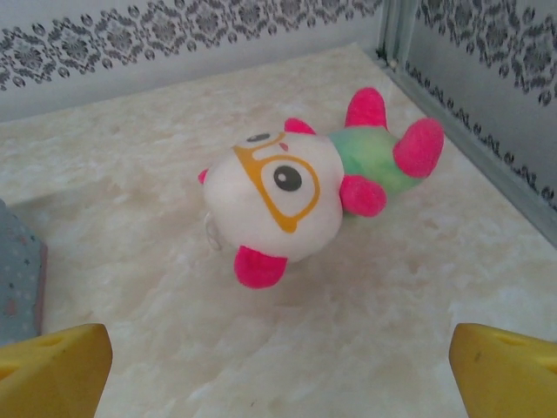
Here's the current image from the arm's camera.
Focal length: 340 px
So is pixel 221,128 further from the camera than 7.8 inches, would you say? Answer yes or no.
Yes
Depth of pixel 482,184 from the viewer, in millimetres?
329
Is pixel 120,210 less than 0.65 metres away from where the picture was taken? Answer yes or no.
Yes
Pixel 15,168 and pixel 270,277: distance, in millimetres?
366
